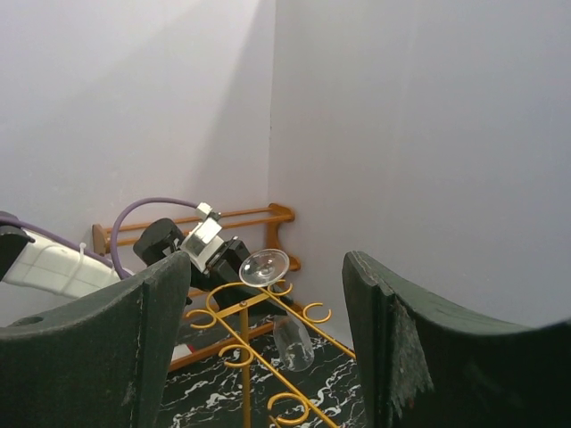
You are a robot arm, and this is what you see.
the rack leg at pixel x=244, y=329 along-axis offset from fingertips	3.7 inches
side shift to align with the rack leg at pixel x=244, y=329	left by 1.7 inches
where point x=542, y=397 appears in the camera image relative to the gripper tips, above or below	below
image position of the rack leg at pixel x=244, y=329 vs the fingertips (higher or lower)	lower
